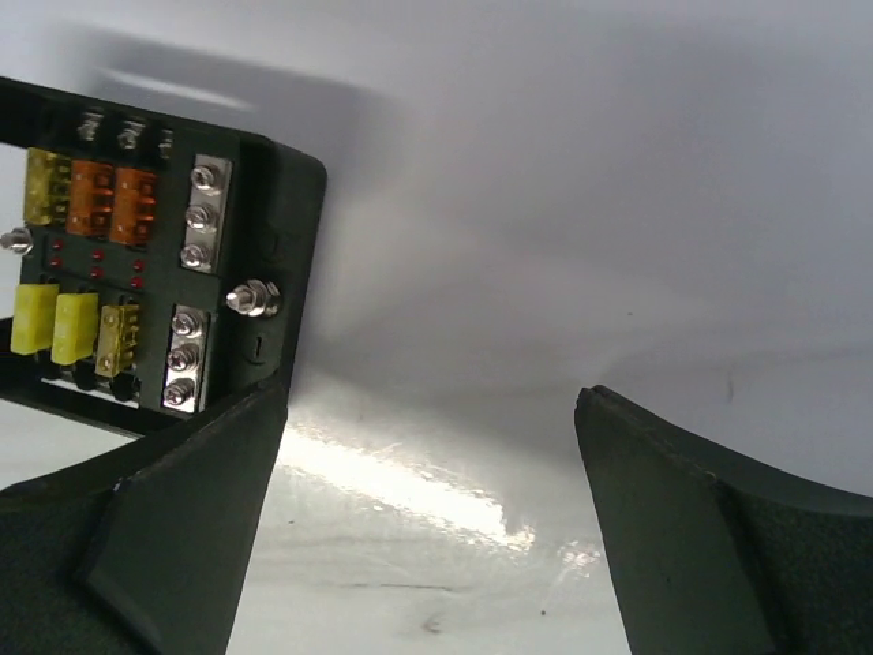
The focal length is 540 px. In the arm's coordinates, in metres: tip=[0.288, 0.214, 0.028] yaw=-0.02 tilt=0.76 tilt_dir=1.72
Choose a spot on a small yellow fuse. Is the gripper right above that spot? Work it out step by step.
Small yellow fuse: at (49, 169)
Spot straight below the gripper: (430, 382)
Offset right in the image: about -0.097 m
Offset up in the image: about 0.062 m
Image right, in the arm's axes = (cos(yaw), sin(yaw)) = (cos(-0.02), sin(-0.02)) = (1.000, -0.020)
Image up, in the arm's axes = (-sin(yaw), cos(yaw)) = (0.020, 1.000)
Move = offset right * image right + offset up * image up = -0.097 * (1.000, -0.020) + 0.062 * (0.020, 1.000) = (-0.096, 0.064) m
New position = tip + move = (0.288, 0.214) + (-0.096, 0.064) = (0.192, 0.278) m
Distance to move = sqrt((-0.096)^2 + 0.064^2) = 0.115 m
Lined up (within 0.02 m)? 0.115 >= 0.02, so no
